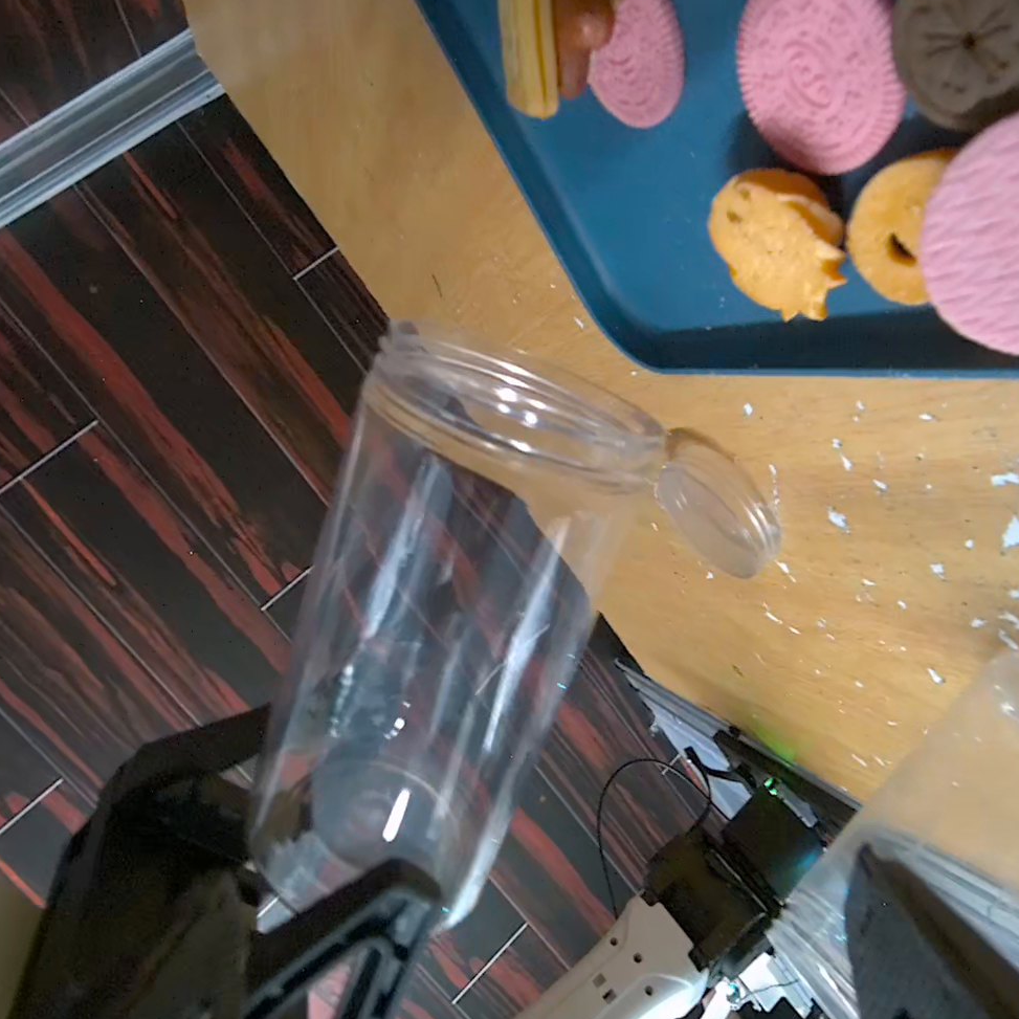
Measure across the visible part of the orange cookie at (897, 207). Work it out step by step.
Actual span ~ 3.1 cm
Edges: (882, 295), (907, 157)
Span in pixels = sqrt((907 - 882)**2 + (295 - 157)**2) = 140 px
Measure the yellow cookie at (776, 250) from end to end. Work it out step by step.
Actual span ~ 3.7 cm
Edges: (776, 170), (776, 310)
Span in pixels = 310 - 170 = 140 px
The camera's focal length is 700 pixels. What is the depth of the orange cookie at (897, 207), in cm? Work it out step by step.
Distance = focal length * actual span / span in pixels = 700 * 3.1 / 140 = 15.5 cm
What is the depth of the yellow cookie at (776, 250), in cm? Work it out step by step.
Distance = focal length * actual span / span in pixels = 700 * 3.7 / 140 = 18.5 cm
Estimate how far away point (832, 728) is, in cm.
42.0
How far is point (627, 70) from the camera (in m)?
0.199
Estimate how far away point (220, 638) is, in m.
0.715
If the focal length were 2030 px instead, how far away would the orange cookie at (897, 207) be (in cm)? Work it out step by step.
Distance = focal length * actual span / span in pixels = 2030 * 3.1 / 140 = 45.0 cm
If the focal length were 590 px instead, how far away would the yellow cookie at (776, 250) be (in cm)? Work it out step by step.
Distance = focal length * actual span / span in pixels = 590 * 3.7 / 140 = 15.6 cm
